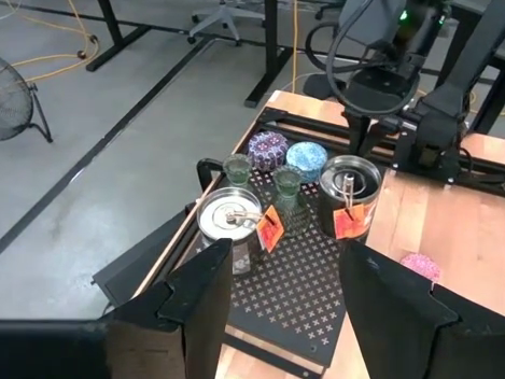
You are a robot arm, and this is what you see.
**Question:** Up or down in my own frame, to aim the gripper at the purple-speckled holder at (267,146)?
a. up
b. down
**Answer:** b

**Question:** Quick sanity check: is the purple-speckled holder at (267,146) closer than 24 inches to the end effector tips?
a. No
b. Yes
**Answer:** b

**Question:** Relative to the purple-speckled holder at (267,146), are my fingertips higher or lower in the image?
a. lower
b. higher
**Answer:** a

